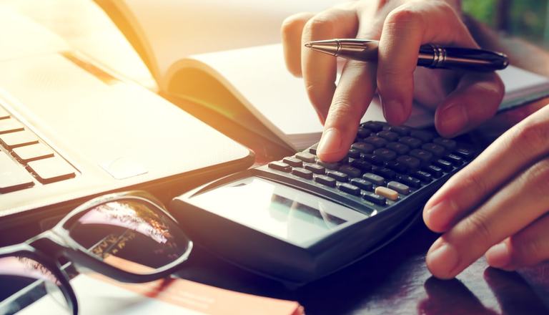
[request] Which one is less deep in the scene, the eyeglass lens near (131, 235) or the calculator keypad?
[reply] the eyeglass lens
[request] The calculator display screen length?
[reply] about 7.0 cm
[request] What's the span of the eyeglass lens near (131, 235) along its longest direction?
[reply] about 4.8 cm
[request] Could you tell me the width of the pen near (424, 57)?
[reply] about 1.0 cm
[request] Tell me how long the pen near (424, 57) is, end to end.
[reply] about 11.1 cm
